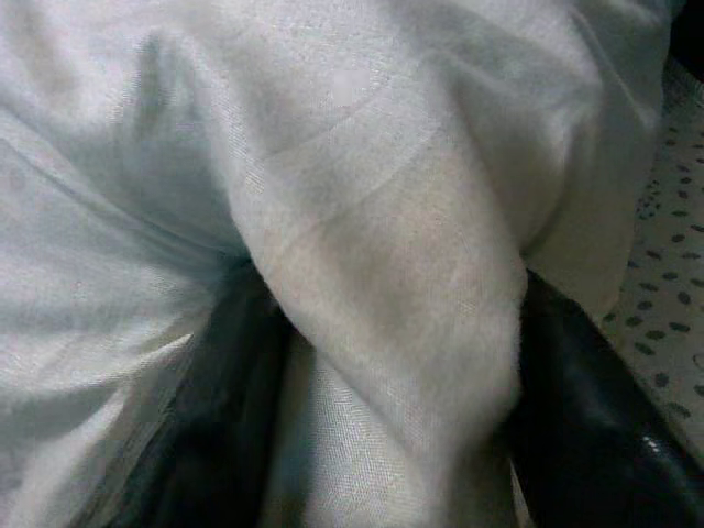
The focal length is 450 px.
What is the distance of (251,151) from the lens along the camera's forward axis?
0.064m

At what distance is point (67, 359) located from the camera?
0.090 metres

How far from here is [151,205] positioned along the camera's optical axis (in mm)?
79

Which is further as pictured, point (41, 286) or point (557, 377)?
point (41, 286)

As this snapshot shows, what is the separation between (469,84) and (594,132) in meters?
0.034

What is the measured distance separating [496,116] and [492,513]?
6.2 cm

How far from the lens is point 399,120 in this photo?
2.61 inches

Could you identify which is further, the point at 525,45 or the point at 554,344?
the point at 525,45

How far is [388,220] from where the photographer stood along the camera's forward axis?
0.202 ft

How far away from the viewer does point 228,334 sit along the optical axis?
6.5 centimetres

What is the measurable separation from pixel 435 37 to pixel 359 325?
51 mm

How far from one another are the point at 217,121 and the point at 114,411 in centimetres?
6.0

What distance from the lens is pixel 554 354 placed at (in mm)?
61

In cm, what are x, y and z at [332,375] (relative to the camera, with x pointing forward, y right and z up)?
(6.8, -0.3, -1.8)

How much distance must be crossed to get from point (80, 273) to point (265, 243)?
0.162ft

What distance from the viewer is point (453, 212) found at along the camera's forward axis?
0.062 m

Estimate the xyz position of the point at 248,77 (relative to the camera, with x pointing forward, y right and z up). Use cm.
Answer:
(6.8, -1.6, 2.7)

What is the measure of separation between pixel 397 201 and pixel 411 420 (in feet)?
0.098

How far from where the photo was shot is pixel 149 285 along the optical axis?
0.089 meters

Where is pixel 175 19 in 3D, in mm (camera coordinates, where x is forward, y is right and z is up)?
(71, -28, 38)

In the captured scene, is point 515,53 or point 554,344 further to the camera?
point 515,53
